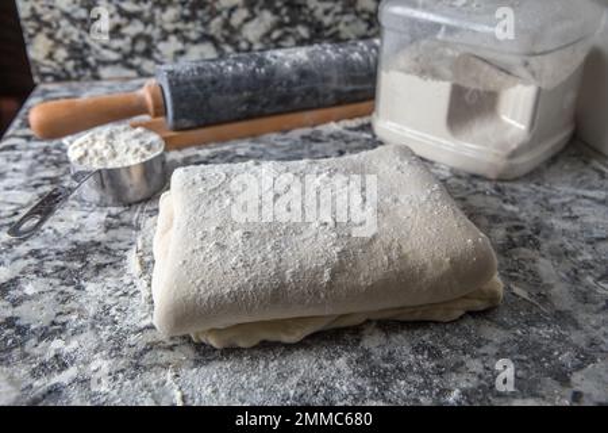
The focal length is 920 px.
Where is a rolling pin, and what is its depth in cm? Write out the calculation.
Position in the image: (227, 91)
Opposite edges: (30, 121), (376, 64)
Size in the image = √((376 - 30)² + (121 - 64)²) = 351 px
True size ≈ 32.1 cm
Distance = focal length × true size / size in the image = 920 × 32.1 / 351 = 84.1 cm
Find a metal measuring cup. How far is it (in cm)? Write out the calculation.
Position in the image: (97, 190)
Opposite edges: (7, 232), (165, 165)
Size in the image = √((165 - 7)² + (232 - 165)²) = 172 px
True size ≈ 14.0 cm
Distance = focal length × true size / size in the image = 920 × 14.0 / 172 = 74.9 cm
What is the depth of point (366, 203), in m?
0.668
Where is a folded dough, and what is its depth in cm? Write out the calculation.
Position in the image: (315, 255)
Opposite edges: (156, 263), (491, 246)
Size in the image = √((491 - 156)² + (263 - 246)²) = 335 px
True size ≈ 22.8 cm
Distance = focal length × true size / size in the image = 920 × 22.8 / 335 = 62.6 cm
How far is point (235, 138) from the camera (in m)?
0.856
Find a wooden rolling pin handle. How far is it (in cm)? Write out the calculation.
Position in the image: (93, 111)
Opposite edges: (30, 123), (161, 98)
Size in the image = √((161 - 30)² + (123 - 98)²) = 133 px
True size ≈ 11.6 cm
Distance = focal length × true size / size in the image = 920 × 11.6 / 133 = 80.2 cm
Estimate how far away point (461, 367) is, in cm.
61.0
